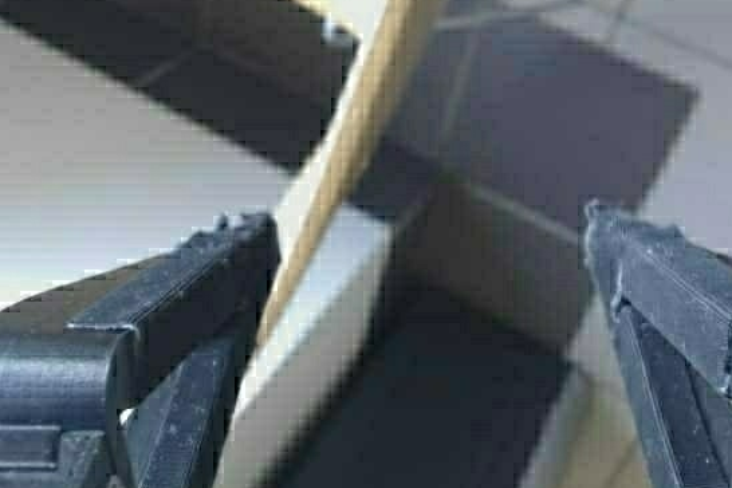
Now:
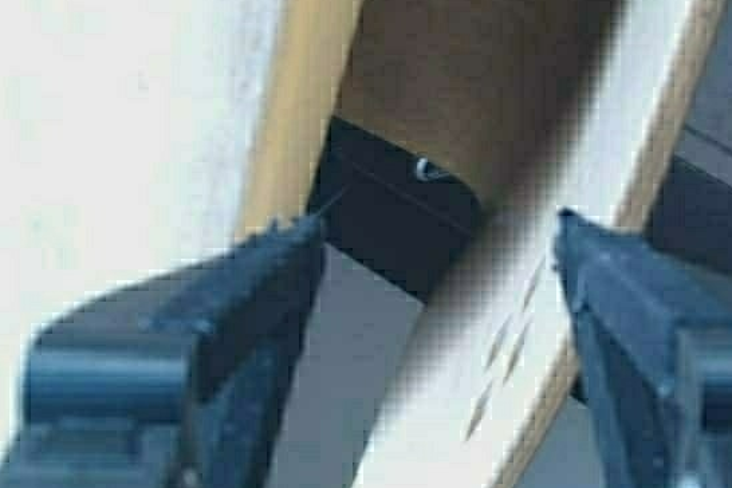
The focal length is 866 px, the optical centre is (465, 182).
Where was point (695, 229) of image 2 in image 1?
[613, 102]
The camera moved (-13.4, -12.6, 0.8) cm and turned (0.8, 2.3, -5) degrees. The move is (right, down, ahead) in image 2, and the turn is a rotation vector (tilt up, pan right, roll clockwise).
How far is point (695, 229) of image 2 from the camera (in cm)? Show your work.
Match in image 1: (613, 102)
Lens distortion: small
Without the rotation = (613, 102) rotated by (-0.8, -2.3, 5) degrees = (583, 126)
Disparity in x = 583 - 695 = -112 px
Pixels from centre = 583 - 465 = 118 px
Depth = (focal length * move right - pixels from centre * move ahead) / disparity = (866 * (-13.4) - 118 * 0.8) / (-112) = (-11604.4 - 94.4) / (-112) = -11698.8 / (-112) = 104.5 cm
